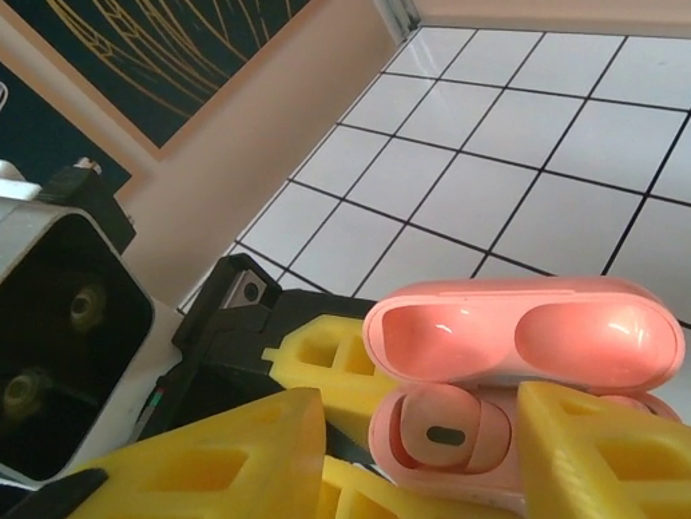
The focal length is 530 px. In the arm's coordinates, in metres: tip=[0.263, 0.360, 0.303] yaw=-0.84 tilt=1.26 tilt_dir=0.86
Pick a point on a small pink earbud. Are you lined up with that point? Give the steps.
Small pink earbud: at (451, 430)
Where the gripper would land, going straight down: (448, 442)
Error right in the picture ≈ 0.001 m
Error up in the picture ≈ 0.004 m
Picture right, in the arm's axes = (cos(yaw), sin(yaw)) = (cos(-0.84), sin(-0.84)) = (0.667, -0.745)
Picture up, in the arm's axes = (-sin(yaw), cos(yaw)) = (0.745, 0.667)
Move = error right · picture right + error up · picture up = 0.001 · (0.667, -0.745) + 0.004 · (0.745, 0.667) = (0.004, 0.002) m
Target = tip + move = (0.263, 0.360) + (0.004, 0.002) = (0.267, 0.362) m
Length of the move = √(0.004² + 0.002²) = 0.004 m
Lined up (within 0.02 m)? 0.004 < 0.02, so yes
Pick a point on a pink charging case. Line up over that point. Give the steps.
Pink charging case: at (599, 336)
Where the gripper would land, going straight down: (448, 442)
Error right in the picture ≈ 0.033 m
Error up in the picture ≈ 0.012 m
Picture right, in the arm's axes = (cos(yaw), sin(yaw)) = (cos(-0.84), sin(-0.84)) = (0.667, -0.745)
Picture up, in the arm's axes = (-sin(yaw), cos(yaw)) = (0.745, 0.667)
Move = error right · picture right + error up · picture up = 0.033 · (0.667, -0.745) + 0.012 · (0.745, 0.667) = (0.031, -0.017) m
Target = tip + move = (0.263, 0.360) + (0.031, -0.017) = (0.294, 0.343) m
Length of the move = √(0.031² + (-0.017)²) = 0.035 m
Already lined up (within 0.02 m)? 0.035 ≥ 0.02, so no
